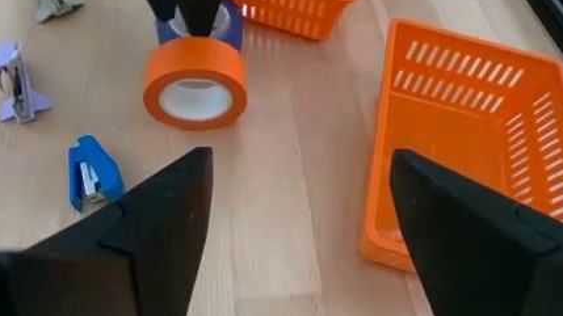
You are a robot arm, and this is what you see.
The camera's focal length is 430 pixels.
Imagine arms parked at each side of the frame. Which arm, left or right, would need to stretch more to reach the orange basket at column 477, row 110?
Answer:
Left.
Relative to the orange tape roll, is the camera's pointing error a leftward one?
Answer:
No.
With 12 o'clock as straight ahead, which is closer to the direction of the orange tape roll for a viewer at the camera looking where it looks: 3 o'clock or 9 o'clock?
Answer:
9 o'clock.
